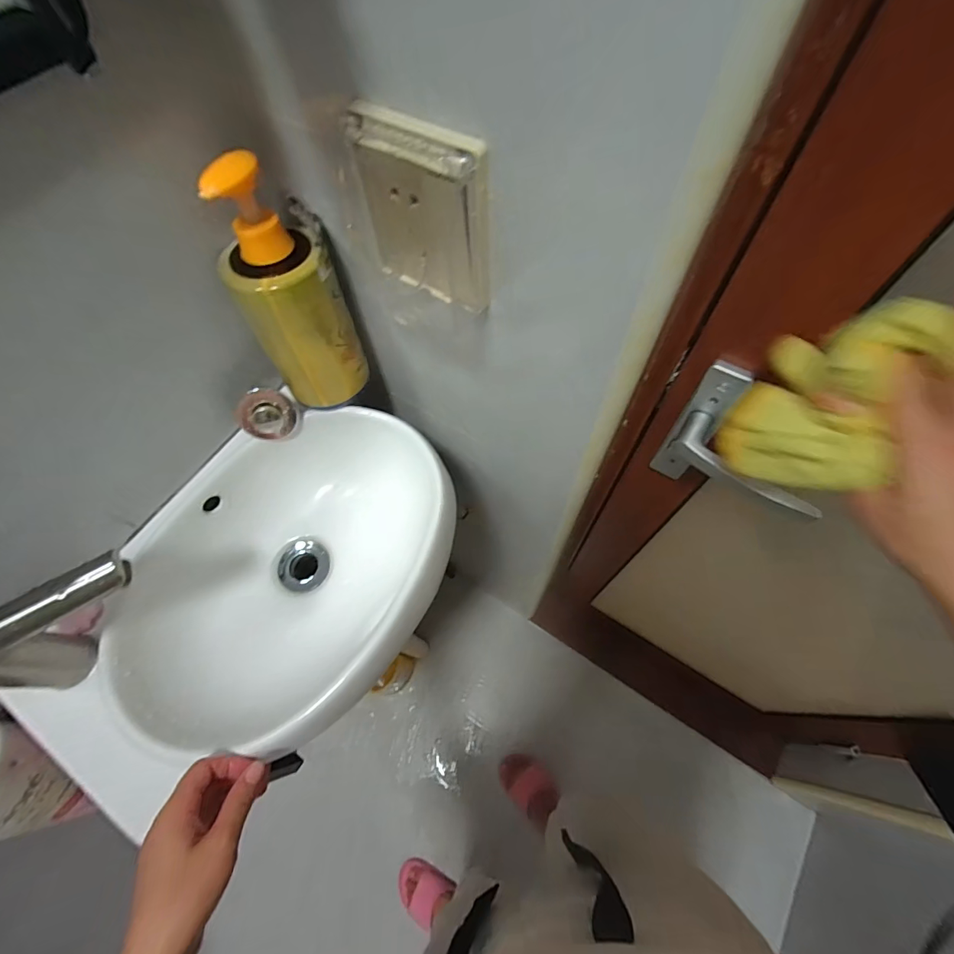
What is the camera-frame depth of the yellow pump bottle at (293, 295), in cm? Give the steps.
Edges: (238, 149), (324, 408)
True size across the line of sight ≈ 25.3 cm
Size in the image = sqrt((324 - 238)^2 + (408 - 149)^2) = 273 px
Focal length ≈ 440 px
Distance = focal length * true size / size in the image = 440 * 25.3 / 273 = 40.8 cm
